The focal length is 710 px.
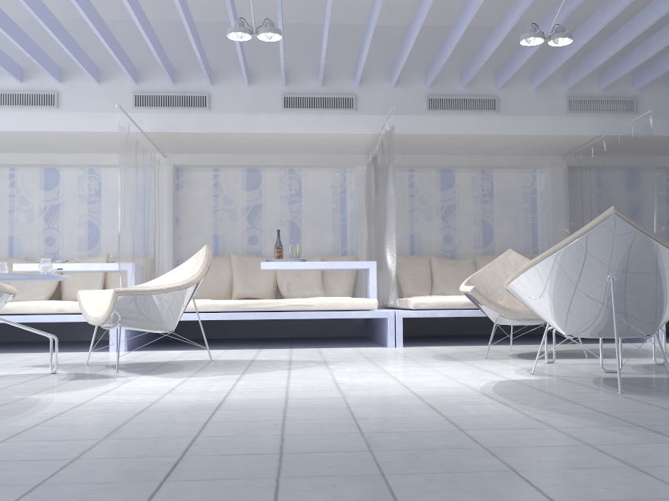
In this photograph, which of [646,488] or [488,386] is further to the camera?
[488,386]

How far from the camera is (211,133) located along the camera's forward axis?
683 centimetres

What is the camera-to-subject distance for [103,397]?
2.91 m

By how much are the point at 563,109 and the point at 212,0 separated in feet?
11.5

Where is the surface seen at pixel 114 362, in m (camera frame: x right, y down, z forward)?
(-1.42, 0.73, 4.61)

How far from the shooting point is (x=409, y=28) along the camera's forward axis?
5758 millimetres

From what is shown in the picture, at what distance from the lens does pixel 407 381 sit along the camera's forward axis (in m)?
3.34

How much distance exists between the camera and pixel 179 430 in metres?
2.12

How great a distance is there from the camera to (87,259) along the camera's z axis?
299 inches

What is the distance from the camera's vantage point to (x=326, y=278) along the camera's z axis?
766 cm

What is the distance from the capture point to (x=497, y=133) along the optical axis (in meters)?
6.95

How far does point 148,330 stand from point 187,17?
2.48 m

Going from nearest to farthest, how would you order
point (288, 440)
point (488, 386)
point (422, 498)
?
point (422, 498) → point (288, 440) → point (488, 386)

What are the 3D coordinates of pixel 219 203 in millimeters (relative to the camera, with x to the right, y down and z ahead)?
(-1284, -521, 7958)

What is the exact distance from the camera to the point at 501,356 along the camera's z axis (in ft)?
15.5

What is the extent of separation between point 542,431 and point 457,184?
629 centimetres

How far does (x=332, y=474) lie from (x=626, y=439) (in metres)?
0.85

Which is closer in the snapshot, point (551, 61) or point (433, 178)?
point (551, 61)

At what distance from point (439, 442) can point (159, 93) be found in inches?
222

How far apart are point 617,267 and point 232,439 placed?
1826 mm

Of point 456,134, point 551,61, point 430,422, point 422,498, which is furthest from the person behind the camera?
point 456,134

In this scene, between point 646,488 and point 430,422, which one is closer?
point 646,488

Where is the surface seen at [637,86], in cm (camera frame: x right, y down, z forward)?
(300, -162, 700)
